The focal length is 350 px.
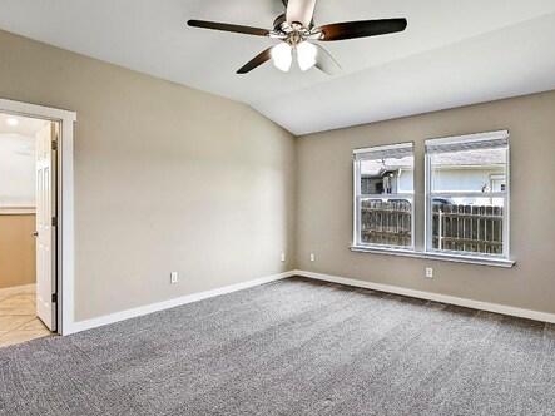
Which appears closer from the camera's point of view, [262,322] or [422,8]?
[422,8]

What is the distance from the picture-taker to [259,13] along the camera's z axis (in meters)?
2.77

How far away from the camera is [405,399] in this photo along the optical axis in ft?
7.66

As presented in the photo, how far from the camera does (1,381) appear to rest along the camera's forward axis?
250cm

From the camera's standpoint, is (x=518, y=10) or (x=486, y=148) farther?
(x=486, y=148)

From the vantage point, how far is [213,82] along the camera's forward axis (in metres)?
4.27

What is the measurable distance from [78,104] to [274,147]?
3020 millimetres

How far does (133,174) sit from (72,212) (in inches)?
30.0

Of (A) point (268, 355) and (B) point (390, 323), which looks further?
(B) point (390, 323)

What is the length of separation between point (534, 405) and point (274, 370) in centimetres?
171

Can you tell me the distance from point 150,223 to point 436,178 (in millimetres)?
3743

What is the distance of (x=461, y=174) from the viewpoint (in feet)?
14.7

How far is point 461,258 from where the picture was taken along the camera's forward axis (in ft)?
14.3

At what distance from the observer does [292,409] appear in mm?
2207

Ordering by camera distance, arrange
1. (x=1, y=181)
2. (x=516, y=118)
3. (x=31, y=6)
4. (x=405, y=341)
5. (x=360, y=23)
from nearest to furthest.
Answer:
(x=360, y=23) < (x=31, y=6) < (x=405, y=341) < (x=516, y=118) < (x=1, y=181)

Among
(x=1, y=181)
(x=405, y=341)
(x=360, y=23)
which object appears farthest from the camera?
(x=1, y=181)

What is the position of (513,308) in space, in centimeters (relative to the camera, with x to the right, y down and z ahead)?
(267, 114, 402)

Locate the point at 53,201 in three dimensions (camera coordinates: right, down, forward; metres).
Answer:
(-2.28, -0.08, 3.47)

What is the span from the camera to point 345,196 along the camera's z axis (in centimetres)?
552

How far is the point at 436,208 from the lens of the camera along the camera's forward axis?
15.5ft

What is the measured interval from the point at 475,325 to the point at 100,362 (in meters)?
3.61

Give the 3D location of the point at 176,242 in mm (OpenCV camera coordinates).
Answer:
(-1274, 424, 4332)

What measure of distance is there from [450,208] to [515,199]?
0.77m
